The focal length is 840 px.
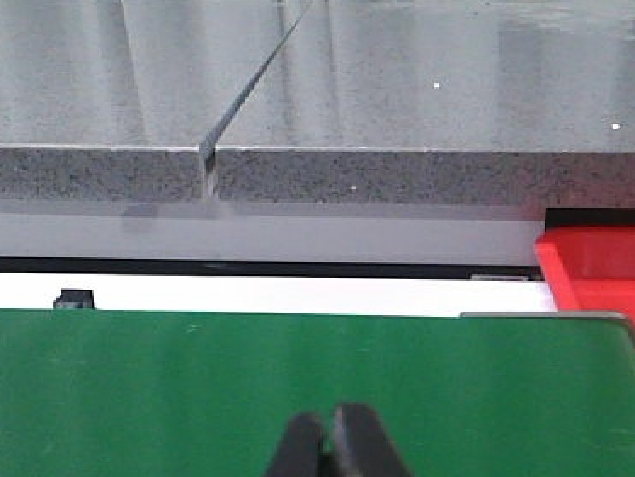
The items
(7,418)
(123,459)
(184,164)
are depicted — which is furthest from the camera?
(184,164)

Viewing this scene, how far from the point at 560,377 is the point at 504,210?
8.82 inches

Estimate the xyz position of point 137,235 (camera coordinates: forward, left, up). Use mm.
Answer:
(587, 126, 2)

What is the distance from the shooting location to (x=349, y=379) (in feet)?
1.13

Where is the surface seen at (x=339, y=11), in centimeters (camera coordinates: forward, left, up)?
(102.7, -2.7, 27.7)

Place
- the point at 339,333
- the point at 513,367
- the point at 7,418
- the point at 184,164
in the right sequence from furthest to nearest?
the point at 184,164 → the point at 339,333 → the point at 513,367 → the point at 7,418

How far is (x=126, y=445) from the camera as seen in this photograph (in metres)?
0.31

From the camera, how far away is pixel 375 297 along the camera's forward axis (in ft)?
1.81

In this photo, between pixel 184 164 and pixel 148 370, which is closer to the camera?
pixel 148 370

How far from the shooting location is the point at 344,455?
0.317ft

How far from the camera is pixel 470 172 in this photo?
531 mm

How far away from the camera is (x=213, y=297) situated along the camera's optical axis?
0.56m

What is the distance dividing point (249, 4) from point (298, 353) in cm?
81.3

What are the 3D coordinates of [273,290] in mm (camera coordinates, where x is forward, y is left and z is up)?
(566, 30, -35)

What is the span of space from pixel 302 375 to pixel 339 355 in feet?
0.07

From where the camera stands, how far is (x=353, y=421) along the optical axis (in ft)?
0.35

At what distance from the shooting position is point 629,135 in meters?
0.55

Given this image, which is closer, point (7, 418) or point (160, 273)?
point (7, 418)

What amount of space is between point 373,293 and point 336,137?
10.7cm

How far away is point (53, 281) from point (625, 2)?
80.5 centimetres

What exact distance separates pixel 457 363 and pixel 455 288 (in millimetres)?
214

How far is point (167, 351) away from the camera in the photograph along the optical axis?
0.36 metres

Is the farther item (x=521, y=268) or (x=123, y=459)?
(x=521, y=268)
